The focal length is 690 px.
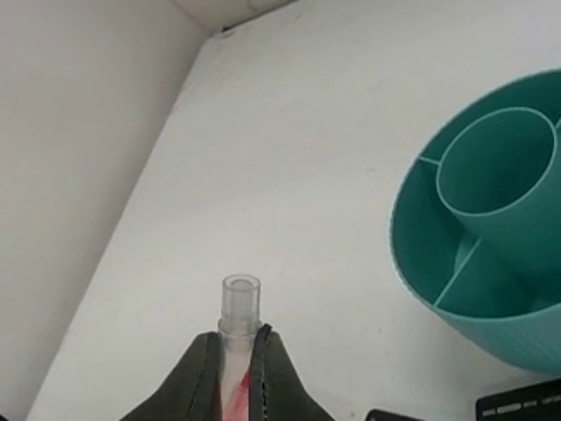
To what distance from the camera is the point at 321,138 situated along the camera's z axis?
651 millimetres

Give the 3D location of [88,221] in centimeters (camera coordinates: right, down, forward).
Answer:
(-24.3, 1.5, 86.1)

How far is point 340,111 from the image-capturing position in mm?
655

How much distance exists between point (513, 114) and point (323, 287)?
9.64 inches

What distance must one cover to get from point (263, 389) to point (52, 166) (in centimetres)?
78.9

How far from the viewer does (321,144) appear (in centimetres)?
64.5

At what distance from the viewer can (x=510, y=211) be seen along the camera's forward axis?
0.309 metres

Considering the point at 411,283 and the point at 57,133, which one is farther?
the point at 57,133

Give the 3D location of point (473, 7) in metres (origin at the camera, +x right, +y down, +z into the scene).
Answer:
(0.166, -0.174, 0.603)

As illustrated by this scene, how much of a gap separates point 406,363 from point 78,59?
2.048 feet

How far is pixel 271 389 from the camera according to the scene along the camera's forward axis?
0.104 meters

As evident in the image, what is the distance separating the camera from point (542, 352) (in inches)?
12.95

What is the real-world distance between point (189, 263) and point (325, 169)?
17.6cm

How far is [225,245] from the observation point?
0.665 metres

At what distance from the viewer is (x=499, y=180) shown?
0.357 meters

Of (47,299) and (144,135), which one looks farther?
(144,135)

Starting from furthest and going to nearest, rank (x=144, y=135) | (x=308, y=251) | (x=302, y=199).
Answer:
1. (x=144, y=135)
2. (x=302, y=199)
3. (x=308, y=251)

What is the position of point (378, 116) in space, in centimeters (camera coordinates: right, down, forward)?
(8.6, -8.2, 61.1)

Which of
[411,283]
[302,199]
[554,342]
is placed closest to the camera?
[554,342]

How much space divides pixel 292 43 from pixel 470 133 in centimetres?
47.4

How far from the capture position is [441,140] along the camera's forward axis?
1.304 feet

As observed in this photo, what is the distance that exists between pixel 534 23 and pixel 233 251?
321 millimetres

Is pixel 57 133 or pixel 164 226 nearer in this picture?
pixel 164 226
